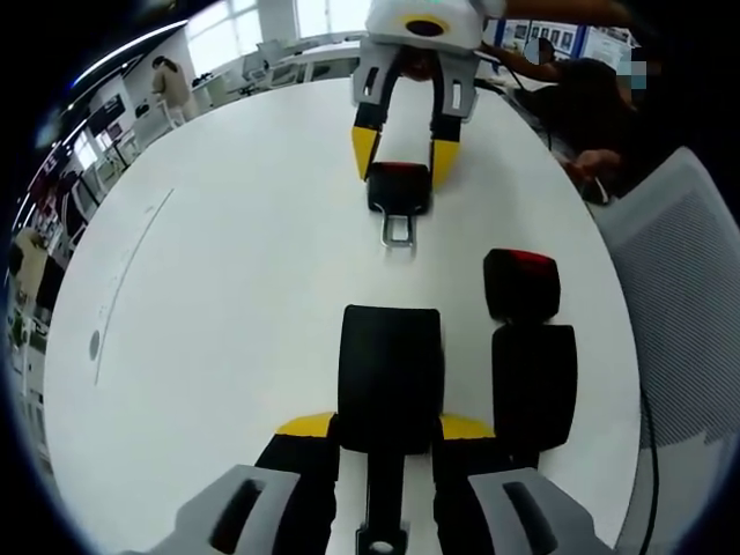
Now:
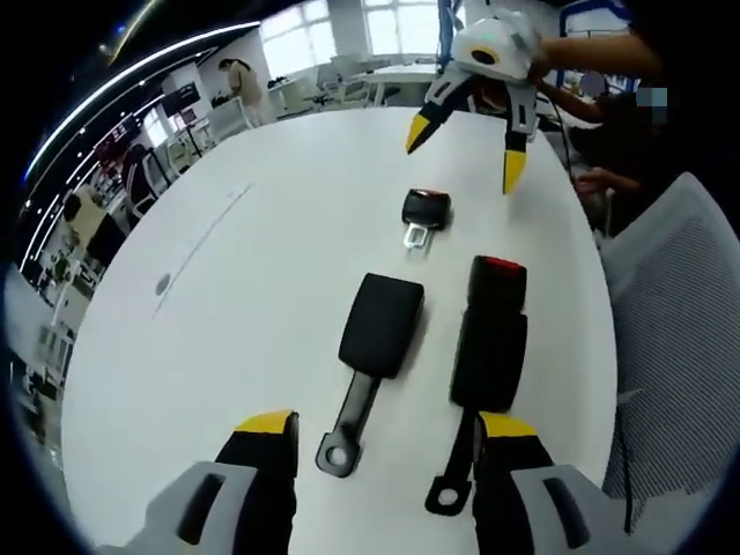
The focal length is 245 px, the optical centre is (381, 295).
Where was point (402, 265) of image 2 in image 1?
[383, 268]
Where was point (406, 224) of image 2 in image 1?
[376, 213]
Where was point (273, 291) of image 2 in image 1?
[214, 344]
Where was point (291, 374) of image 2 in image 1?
hidden
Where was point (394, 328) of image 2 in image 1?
[413, 387]
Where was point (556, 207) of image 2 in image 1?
[540, 173]
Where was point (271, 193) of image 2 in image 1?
[191, 200]
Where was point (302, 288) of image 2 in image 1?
[251, 333]
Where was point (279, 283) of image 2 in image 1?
[219, 331]
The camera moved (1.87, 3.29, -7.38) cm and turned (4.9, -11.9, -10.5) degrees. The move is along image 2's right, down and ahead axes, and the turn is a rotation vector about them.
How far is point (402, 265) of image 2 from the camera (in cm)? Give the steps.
In image 1: (383, 268)
Lens distortion: small
With the camera's turn undone = (383, 268) rotated by (-4.9, 11.9, 10.5) degrees = (437, 294)
Disparity in x = 437 - 402 = 35 px
Pixels from centre = 437 - 381 = 56 px
Depth = (focal length × move right - pixels from centre × move ahead) / disparity = (245 × 1.87 - 56 × (-7.38)) / 35 = (458.15 - (-413.28)) / 35 = 871.43 / 35 = 24.9 cm
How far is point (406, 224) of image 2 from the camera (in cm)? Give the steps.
In image 1: (376, 213)
Lens distortion: small
With the camera's turn undone = (376, 213) rotated by (-4.9, 11.9, 10.5) degrees = (440, 239)
Disparity in x = 440 - 406 = 34 px
Pixels from centre = 440 - 381 = 59 px
Depth = (focal length × move right - pixels from centre × move ahead) / disparity = (245 × 1.87 - 59 × (-7.38)) / 34 = (458.15 - (-435.42)) / 34 = 893.57 / 34 = 26.3 cm
